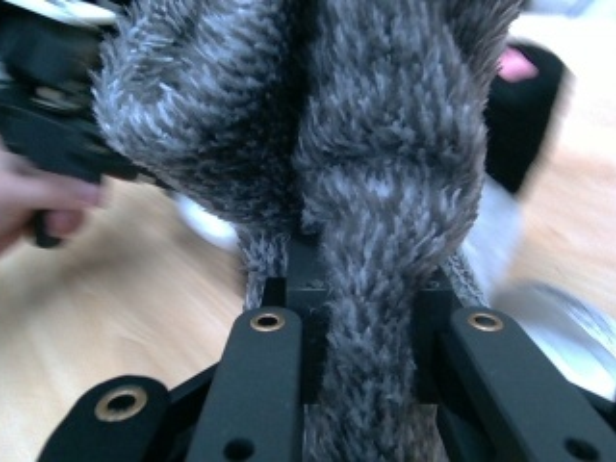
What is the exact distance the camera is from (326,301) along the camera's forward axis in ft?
0.26

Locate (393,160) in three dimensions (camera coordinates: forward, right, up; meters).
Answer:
(0.075, 0.015, 0.013)

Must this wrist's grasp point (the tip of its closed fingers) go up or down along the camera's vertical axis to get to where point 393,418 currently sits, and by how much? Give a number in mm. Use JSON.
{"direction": "down", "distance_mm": 27}

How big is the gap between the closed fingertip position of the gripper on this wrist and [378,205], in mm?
39

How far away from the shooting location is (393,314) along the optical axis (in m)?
0.07

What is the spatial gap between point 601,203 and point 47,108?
1.081 ft

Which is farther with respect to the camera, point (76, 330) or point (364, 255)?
point (76, 330)

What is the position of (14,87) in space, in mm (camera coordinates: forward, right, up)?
(233, -162, 79)

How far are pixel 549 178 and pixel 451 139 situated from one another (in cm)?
24.6

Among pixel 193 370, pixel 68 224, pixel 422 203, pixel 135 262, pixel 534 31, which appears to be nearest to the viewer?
pixel 422 203

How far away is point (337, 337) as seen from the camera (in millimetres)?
76

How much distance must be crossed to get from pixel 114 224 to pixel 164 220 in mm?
54

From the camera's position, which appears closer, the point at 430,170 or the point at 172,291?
the point at 430,170

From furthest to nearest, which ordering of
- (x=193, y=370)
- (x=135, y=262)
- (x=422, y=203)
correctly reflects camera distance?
(x=135, y=262) → (x=193, y=370) → (x=422, y=203)

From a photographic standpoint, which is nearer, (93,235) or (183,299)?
(183,299)

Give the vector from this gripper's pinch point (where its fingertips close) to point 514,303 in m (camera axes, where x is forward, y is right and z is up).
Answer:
(0.113, 0.102, -0.033)

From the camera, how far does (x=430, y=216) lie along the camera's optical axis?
0.07m

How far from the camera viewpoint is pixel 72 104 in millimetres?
247

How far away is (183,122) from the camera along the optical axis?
0.08 m

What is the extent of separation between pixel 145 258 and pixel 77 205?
0.274 feet

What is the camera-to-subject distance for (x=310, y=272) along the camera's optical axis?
0.08 meters

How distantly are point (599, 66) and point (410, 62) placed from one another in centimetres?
36.3

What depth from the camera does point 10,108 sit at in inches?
8.84

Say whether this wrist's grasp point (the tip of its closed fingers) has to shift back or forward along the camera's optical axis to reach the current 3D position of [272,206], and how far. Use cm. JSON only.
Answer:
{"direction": "back", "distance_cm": 2.0}

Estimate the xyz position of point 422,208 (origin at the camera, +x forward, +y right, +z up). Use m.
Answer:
(0.074, 0.020, 0.004)

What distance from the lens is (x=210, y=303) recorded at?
0.933 feet
